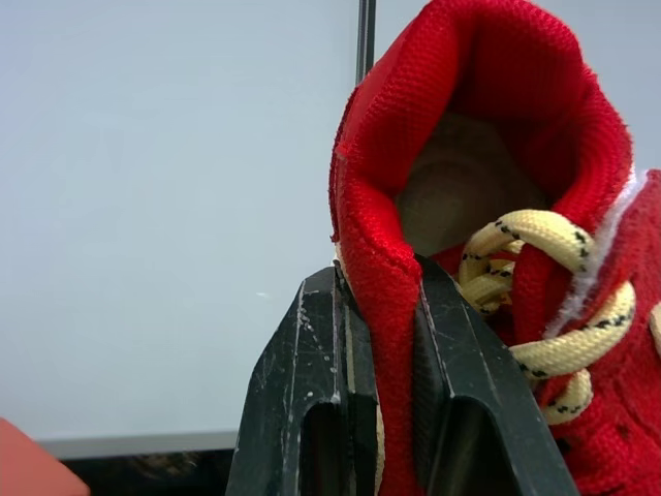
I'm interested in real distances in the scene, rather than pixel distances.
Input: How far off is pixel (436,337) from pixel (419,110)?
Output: around 3.8 cm
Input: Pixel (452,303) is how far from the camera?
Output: around 7.0 cm
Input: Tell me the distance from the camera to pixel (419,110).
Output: around 7.0 cm
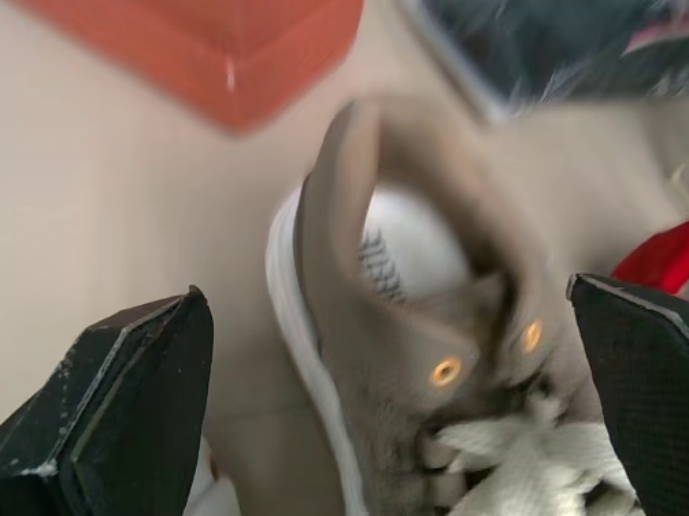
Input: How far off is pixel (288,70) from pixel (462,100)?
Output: around 9.9 cm
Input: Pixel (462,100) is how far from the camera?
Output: around 30.1 cm
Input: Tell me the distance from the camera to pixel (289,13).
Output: around 23.7 cm
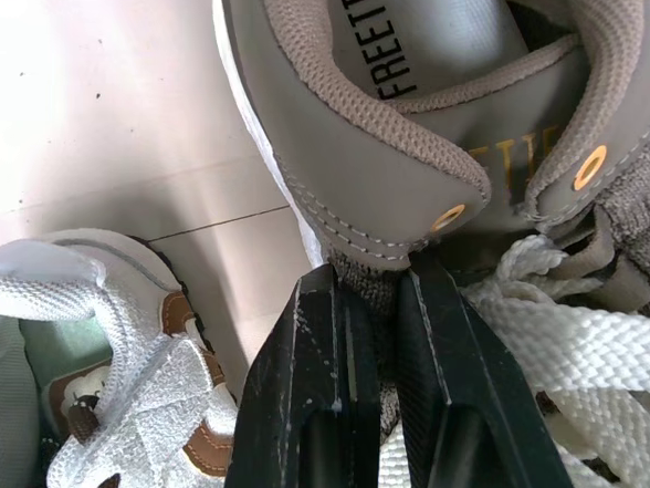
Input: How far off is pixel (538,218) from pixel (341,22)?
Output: around 6.2 cm
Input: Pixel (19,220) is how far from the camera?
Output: around 15.5 cm
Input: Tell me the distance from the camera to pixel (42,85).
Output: around 15.8 cm
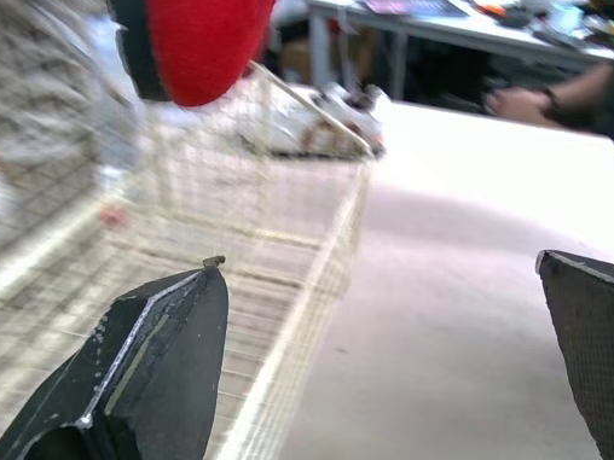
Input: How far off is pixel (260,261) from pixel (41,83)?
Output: around 18.6 cm
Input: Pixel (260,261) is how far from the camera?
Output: around 35.0 cm
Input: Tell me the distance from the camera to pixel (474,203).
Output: around 43.6 cm
